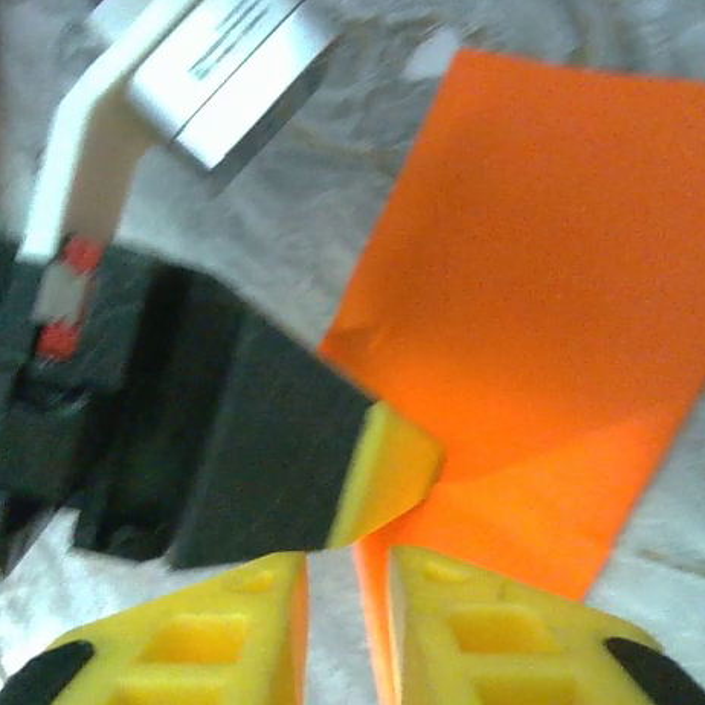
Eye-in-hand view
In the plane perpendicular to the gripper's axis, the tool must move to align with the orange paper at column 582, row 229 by two inches right and one inch up.
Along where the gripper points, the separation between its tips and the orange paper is three inches.
